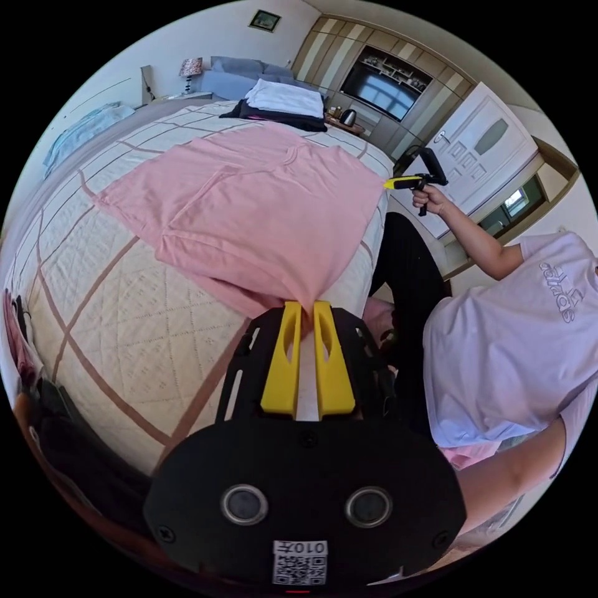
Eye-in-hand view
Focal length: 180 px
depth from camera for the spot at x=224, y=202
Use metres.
about 0.216 metres
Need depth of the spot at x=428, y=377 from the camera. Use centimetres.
about 30.6 centimetres
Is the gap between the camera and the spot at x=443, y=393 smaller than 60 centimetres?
yes
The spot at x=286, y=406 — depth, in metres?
about 0.062 metres
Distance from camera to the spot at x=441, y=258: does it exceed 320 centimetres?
no
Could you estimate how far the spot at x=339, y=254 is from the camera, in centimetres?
about 25.6 centimetres
